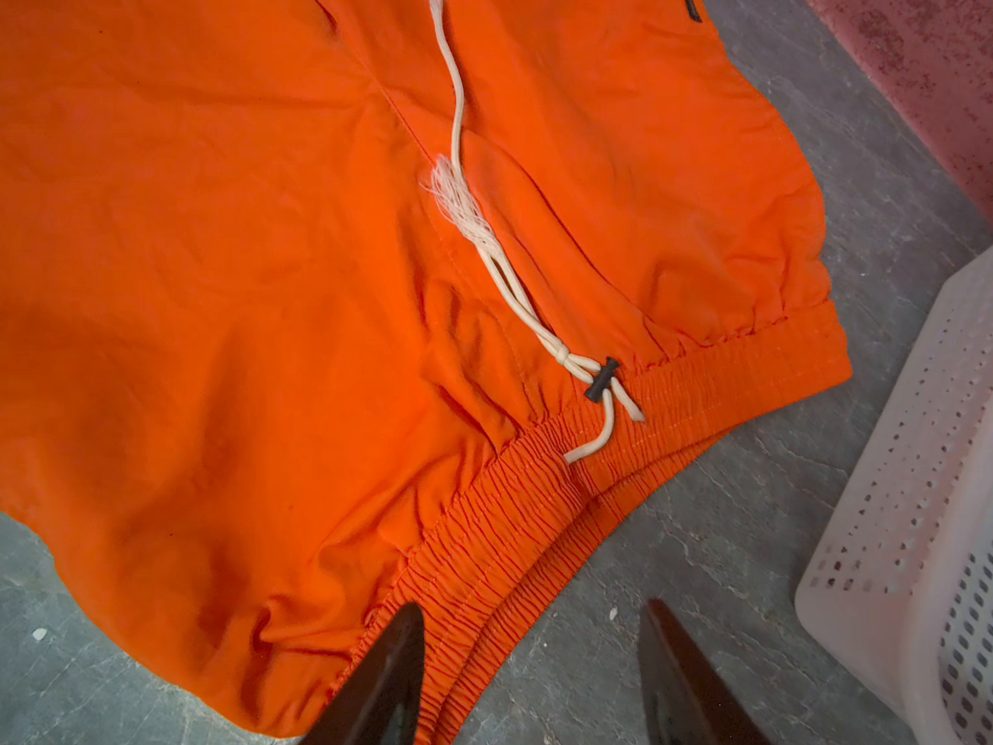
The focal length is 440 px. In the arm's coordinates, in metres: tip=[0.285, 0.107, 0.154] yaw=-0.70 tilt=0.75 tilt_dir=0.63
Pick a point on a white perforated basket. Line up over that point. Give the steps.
White perforated basket: at (980, 588)
Going straight down, the gripper lands at: (464, 563)
Offset right in the image ≈ 0.331 m
Offset up in the image ≈ -0.026 m
Image right, in the arm's axes = (cos(yaw), sin(yaw)) = (cos(-0.70), sin(-0.70)) = (0.765, -0.644)
Image up, in the arm's axes = (-sin(yaw), cos(yaw)) = (0.644, 0.765)
Move = offset right × image right + offset up × image up = 0.331 × (0.765, -0.644) + (-0.026) × (0.644, 0.765) = (0.236, -0.233) m
New position = tip + move = (0.285, 0.107) + (0.236, -0.233) = (0.521, -0.126) m
Length of the move = √(0.236² + (-0.233)²) = 0.332 m
Lined up already (within 0.02 m)? 0.332 ≥ 0.02, so no
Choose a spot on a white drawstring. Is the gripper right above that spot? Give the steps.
White drawstring: at (456, 200)
Going straight down, the gripper lands at: (464, 563)
Offset right in the image ≈ -0.011 m
Offset up in the image ≈ 0.175 m
Image right, in the arm's axes = (cos(yaw), sin(yaw)) = (cos(-0.70), sin(-0.70)) = (0.765, -0.644)
Image up, in the arm's axes = (-sin(yaw), cos(yaw)) = (0.644, 0.765)
Move = offset right × image right + offset up × image up = -0.011 × (0.765, -0.644) + 0.175 × (0.644, 0.765) = (0.104, 0.141) m
New position = tip + move = (0.285, 0.107) + (0.104, 0.141) = (0.389, 0.248) m
Length of the move = √(0.104² + 0.141²) = 0.175 m
Lined up (within 0.02 m)? 0.175 ≥ 0.02, so no
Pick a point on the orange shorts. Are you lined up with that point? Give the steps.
Orange shorts: at (228, 372)
Going straight down, the gripper lands at: (464, 563)
Offset right in the image ≈ -0.116 m
Offset up in the image ≈ 0.084 m
Image right, in the arm's axes = (cos(yaw), sin(yaw)) = (cos(-0.70), sin(-0.70)) = (0.765, -0.644)
Image up, in the arm's axes = (-sin(yaw), cos(yaw)) = (0.644, 0.765)
Move = offset right × image right + offset up × image up = -0.116 × (0.765, -0.644) + 0.084 × (0.644, 0.765) = (-0.035, 0.139) m
New position = tip + move = (0.285, 0.107) + (-0.035, 0.139) = (0.250, 0.246) m
Length of the move = √((-0.035)² + 0.139²) = 0.143 m
Lined up (within 0.02 m)? 0.143 ≥ 0.02, so no
